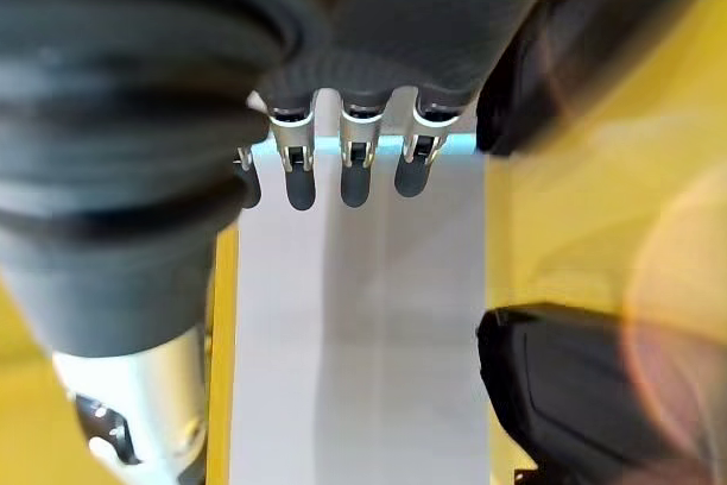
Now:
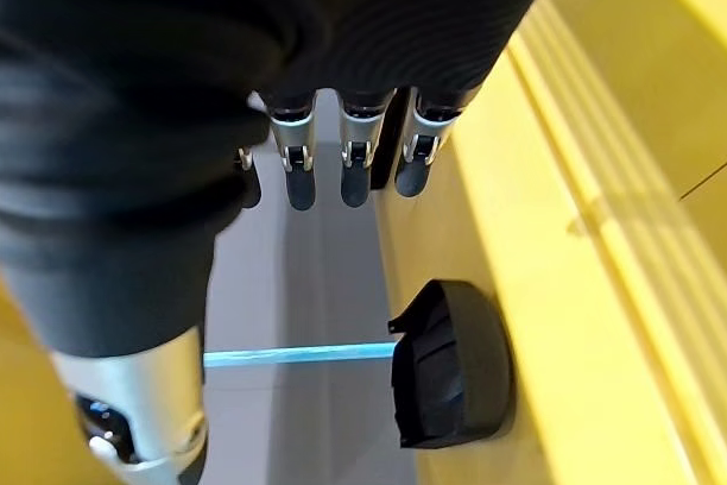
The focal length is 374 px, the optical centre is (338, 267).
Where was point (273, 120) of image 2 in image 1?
on the gripper
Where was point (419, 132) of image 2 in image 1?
on the gripper
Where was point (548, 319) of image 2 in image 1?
out of view
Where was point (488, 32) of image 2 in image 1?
on the gripper
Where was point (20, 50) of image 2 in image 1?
on the gripper
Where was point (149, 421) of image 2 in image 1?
on the gripper
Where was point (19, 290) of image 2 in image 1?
on the gripper
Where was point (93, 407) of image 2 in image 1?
on the gripper
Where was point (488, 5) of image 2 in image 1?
on the gripper
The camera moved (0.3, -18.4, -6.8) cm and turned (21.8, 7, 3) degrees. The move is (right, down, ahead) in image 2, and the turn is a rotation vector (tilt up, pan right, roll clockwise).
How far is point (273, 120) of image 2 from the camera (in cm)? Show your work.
Match in image 1: it moves with the camera, so can't triangulate
Depth ≈ 15.0 cm
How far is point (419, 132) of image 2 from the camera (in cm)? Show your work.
Match in image 1: it moves with the camera, so can't triangulate
Depth ≈ 14.8 cm
